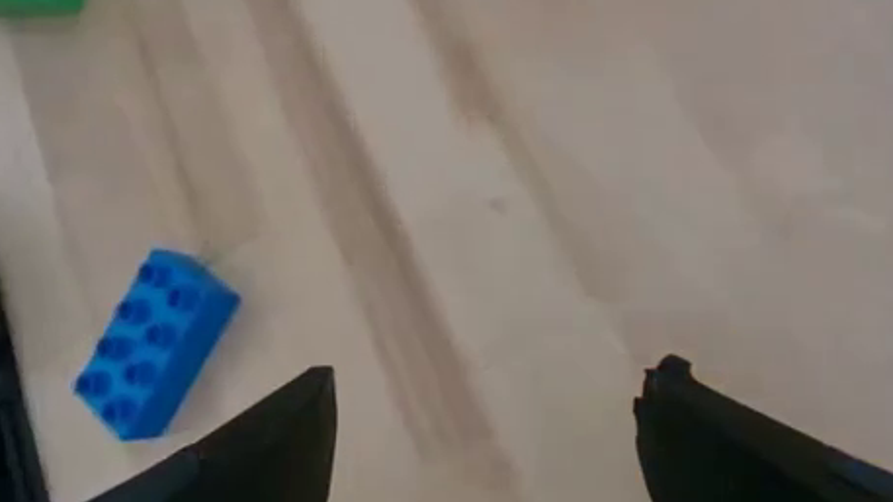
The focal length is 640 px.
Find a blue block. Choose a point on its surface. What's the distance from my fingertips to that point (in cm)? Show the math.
Where the fingertips would meet: at (483, 393), depth ≈ 10.9 cm
Blue block: at (178, 305), depth ≈ 22.3 cm
Ahead = object depth - fingertip depth = 22.3 - 10.9 = 11.4 cm
Right of the fingertips ≈ -9.6 cm
Down from the fingertips ≈ -1.1 cm
Total distance = sqrt(ahead^2 + right^2 + down^2) = sqrt(11.4^2 + (-9.6)^2 + (-1.1)^2) = 14.9 cm
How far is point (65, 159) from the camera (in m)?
0.286
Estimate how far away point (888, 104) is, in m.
0.170
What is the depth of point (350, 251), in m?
0.225
